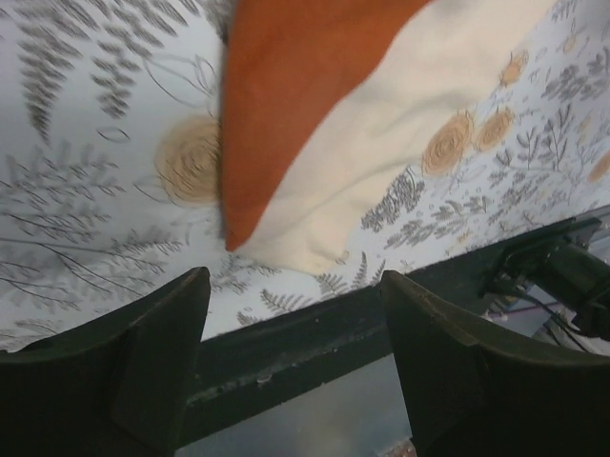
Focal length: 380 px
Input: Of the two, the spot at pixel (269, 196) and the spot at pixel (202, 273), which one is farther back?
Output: spot at pixel (269, 196)
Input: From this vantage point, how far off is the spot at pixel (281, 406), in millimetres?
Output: 323
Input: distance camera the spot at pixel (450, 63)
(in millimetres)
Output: 176
